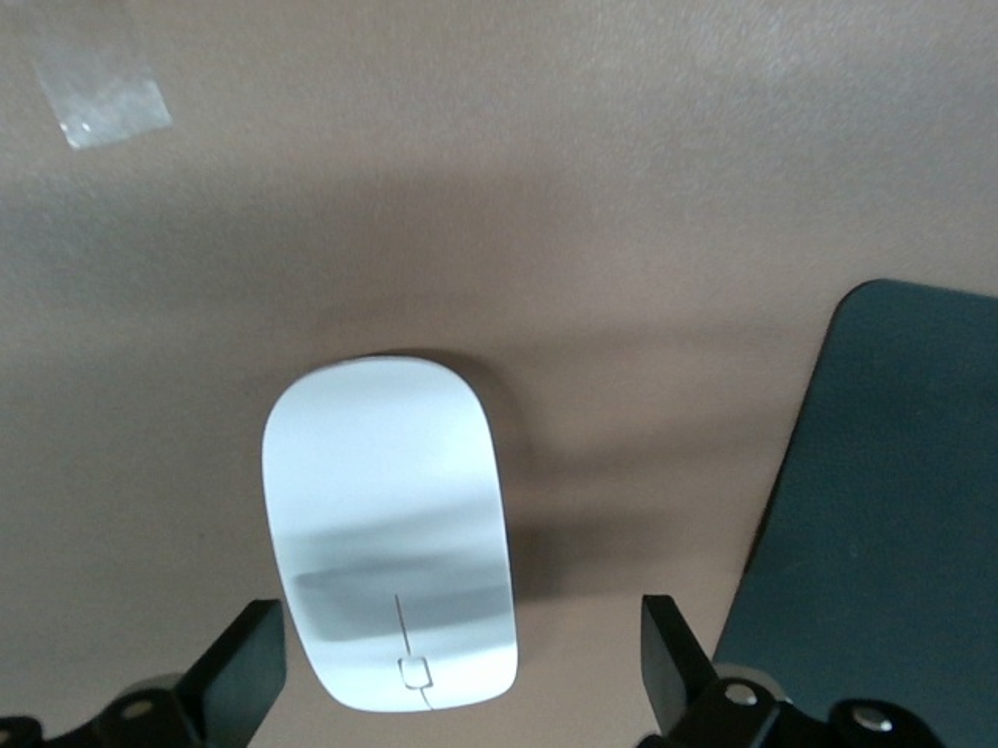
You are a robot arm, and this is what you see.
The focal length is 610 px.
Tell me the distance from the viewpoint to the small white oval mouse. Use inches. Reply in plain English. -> It's roughly 6 inches from the lens.
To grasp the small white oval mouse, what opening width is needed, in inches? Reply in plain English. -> Just about 2 inches.
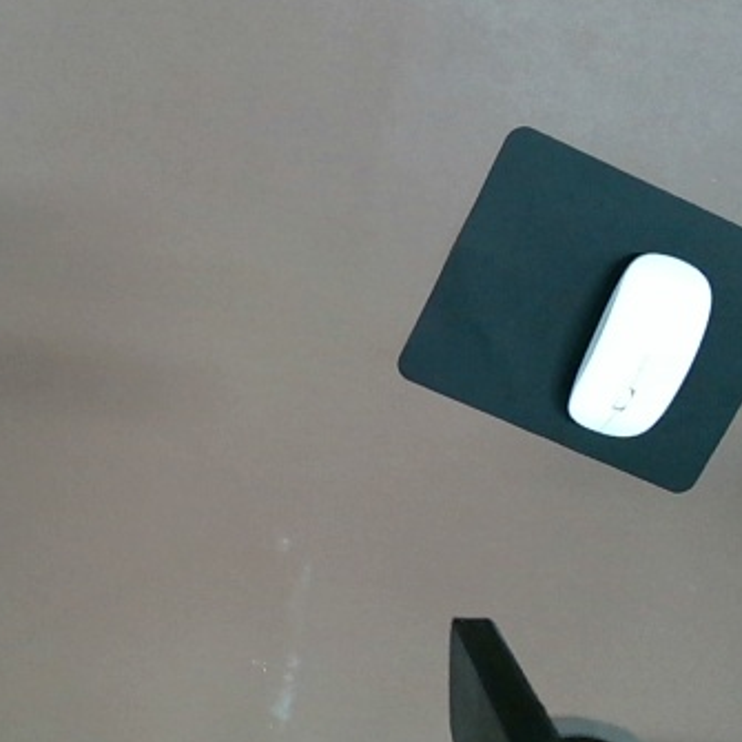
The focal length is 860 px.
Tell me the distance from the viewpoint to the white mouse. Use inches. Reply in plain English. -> It's roughly 19 inches from the lens.
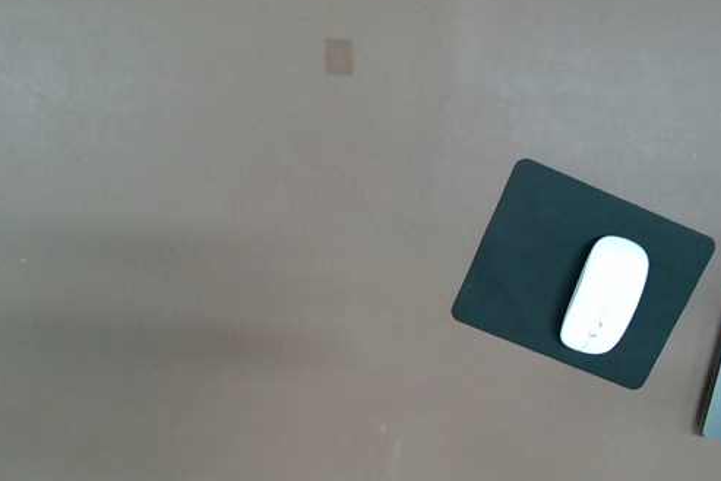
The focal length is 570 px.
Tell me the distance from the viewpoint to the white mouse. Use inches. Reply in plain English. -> It's roughly 20 inches from the lens.
